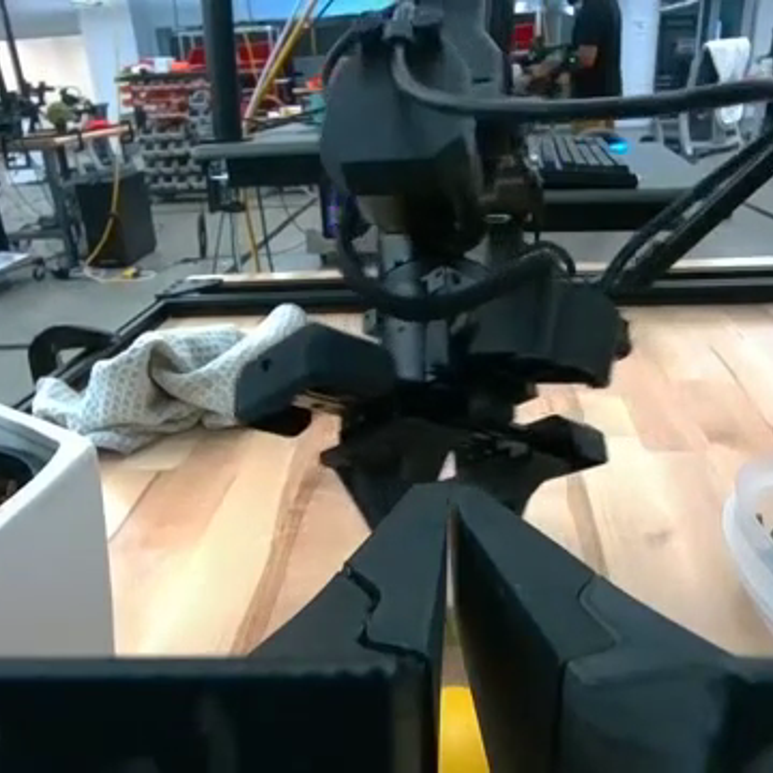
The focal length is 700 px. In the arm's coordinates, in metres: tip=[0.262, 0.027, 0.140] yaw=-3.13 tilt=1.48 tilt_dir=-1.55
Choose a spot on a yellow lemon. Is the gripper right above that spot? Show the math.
Yellow lemon: pixel (460, 739)
Where the gripper would land: below the image
Error right in the image ≈ 0.007 m
Error up in the image ≈ 0.075 m
Image right, in the arm's axes = (cos(yaw), sin(yaw)) = (cos(-3.13), sin(-3.13)) = (-1.000, -0.012)
Image up, in the arm's axes = (-sin(yaw), cos(yaw)) = (0.012, -1.000)
Move = error right * image right + error up * image up = 0.007 * (-1.000, -0.012) + 0.075 * (0.012, -1.000) = (-0.006, -0.075) m
Goal = tip + move = (0.262, 0.027) + (-0.006, -0.075) = (0.256, -0.048) m
Distance to move = sqrt((-0.006)^2 + (-0.075)^2) = 0.075 m
Lined up (within 0.02 m)? 0.075 >= 0.02, so no
